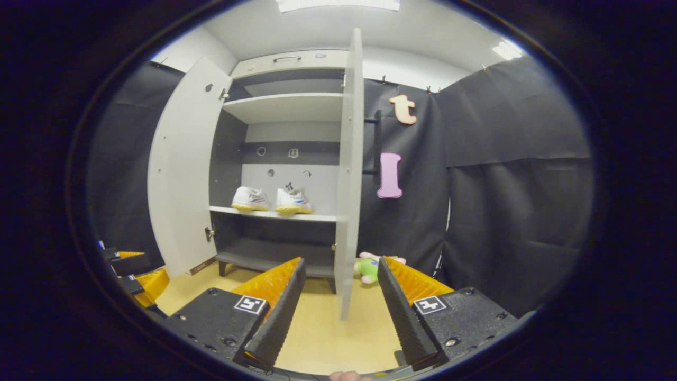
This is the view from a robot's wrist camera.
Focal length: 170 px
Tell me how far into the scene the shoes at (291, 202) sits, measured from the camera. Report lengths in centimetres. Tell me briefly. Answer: Its depth is about 46.7 cm.
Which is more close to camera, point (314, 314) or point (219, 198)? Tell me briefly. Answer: Point (314, 314) is closer.
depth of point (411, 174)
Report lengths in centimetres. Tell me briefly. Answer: That's 100.6 cm.
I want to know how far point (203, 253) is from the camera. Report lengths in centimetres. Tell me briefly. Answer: The depth is 41.2 cm.
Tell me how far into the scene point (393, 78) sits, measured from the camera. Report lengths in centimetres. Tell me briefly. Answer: 98.5 cm from the camera.
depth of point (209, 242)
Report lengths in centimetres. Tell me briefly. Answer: About 45.9 cm from the camera.
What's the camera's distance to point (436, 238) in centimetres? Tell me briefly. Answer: Roughly 103.0 cm from the viewpoint.
